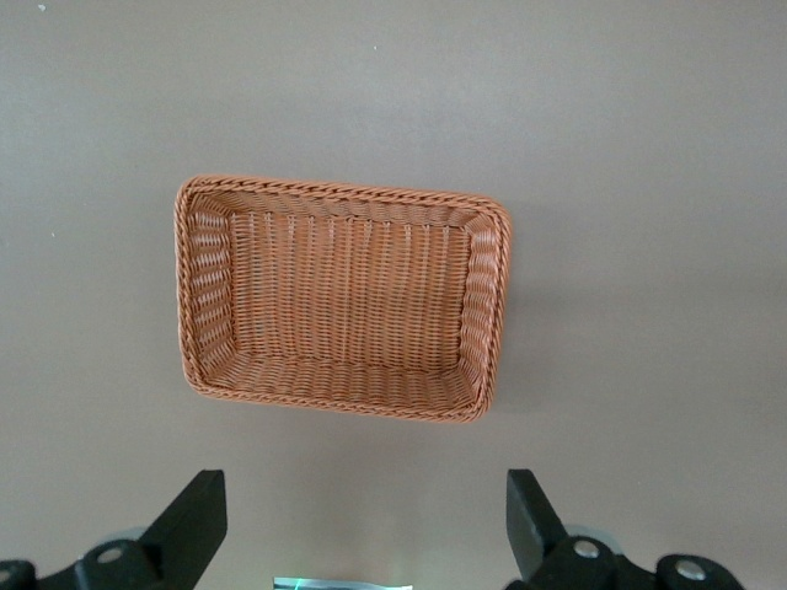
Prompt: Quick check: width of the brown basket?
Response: 32.9 cm.

